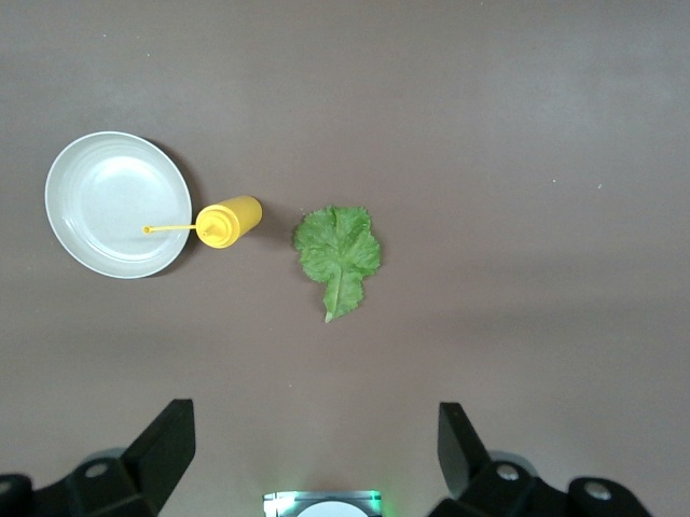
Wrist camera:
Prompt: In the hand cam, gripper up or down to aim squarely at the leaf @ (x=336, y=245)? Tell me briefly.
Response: Go up.

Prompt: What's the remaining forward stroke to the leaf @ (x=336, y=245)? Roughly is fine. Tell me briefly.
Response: 422mm.

